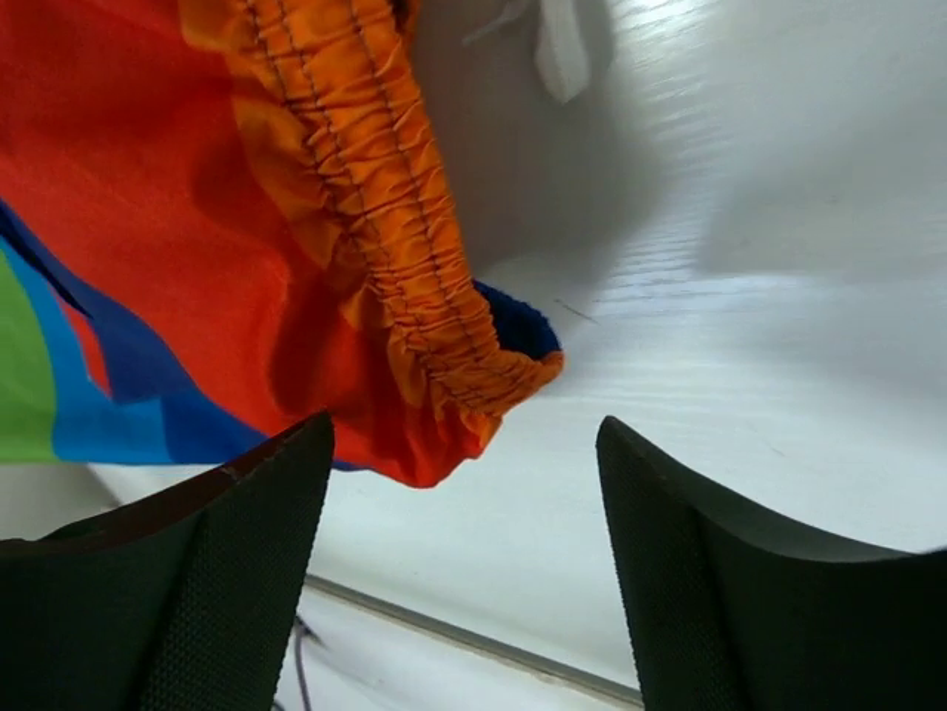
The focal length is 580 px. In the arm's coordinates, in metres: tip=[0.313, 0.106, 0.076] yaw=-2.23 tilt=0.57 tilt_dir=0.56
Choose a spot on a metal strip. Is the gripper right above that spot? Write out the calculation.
Metal strip: at (586, 682)
Where the gripper would land: (483, 403)
Offset right in the picture ≈ 0.034 m
Offset up in the picture ≈ -0.259 m
Picture right, in the arm's axes = (cos(yaw), sin(yaw)) = (cos(-2.23), sin(-2.23)) = (-0.612, -0.790)
Picture up, in the arm's axes = (-sin(yaw), cos(yaw)) = (0.790, -0.612)
Move = offset right × picture right + offset up × picture up = 0.034 × (-0.612, -0.790) + (-0.259) × (0.790, -0.612) = (-0.225, 0.132) m
New position = tip + move = (0.313, 0.106) + (-0.225, 0.132) = (0.088, 0.238) m
Length of the move = √((-0.225)² + 0.132²) = 0.261 m
Lined up (within 0.02 m)? 0.261 ≥ 0.02, so no
